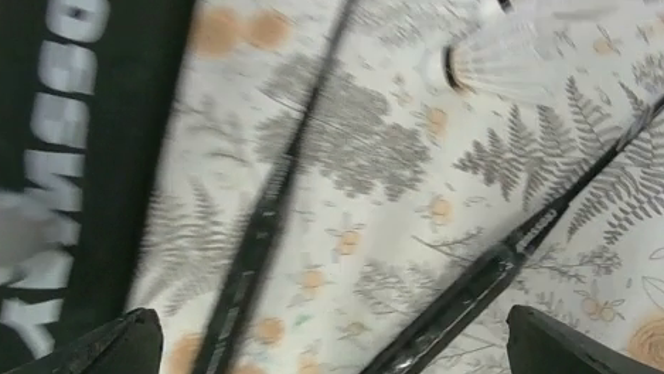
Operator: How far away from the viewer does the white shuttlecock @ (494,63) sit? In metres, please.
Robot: Estimated at 0.389 metres.
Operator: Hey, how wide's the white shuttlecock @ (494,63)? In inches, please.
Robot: Roughly 2.0 inches.
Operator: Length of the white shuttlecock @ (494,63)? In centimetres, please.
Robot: I'd put the white shuttlecock @ (494,63) at 7.1 centimetres.
